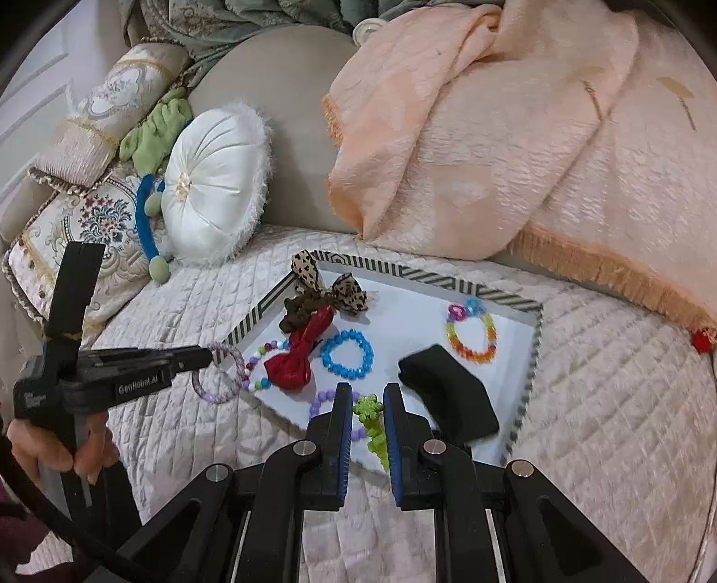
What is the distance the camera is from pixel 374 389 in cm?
27.5

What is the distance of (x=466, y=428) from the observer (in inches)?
7.72

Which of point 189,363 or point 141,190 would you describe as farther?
point 141,190

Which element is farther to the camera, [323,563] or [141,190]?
[141,190]

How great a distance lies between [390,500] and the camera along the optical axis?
18.9 centimetres

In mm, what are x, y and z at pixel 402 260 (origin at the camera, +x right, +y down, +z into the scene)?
(68, -49, 441)

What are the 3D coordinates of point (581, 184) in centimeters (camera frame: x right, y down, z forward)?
(25.6, -13.3, 24.0)

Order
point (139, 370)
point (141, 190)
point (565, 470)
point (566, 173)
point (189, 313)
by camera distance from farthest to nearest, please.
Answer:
point (141, 190) > point (189, 313) > point (566, 173) > point (565, 470) > point (139, 370)

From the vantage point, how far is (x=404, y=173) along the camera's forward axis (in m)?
0.399

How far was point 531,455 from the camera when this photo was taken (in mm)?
187

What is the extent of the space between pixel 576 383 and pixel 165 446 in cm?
48.2

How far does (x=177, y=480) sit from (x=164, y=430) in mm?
80

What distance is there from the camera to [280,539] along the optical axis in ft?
0.124

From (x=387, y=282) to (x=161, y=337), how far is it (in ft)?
1.305

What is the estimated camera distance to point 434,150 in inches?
13.87

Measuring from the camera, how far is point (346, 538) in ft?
0.548

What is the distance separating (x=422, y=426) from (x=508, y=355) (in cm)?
23.0

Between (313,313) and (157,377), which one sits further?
(313,313)

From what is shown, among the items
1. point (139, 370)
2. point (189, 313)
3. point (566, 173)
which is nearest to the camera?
point (139, 370)

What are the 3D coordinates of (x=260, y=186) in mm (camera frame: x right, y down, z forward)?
(-185, -203, 497)

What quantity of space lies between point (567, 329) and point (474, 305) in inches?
4.87

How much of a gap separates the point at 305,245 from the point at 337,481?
517mm

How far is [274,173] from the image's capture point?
579 millimetres
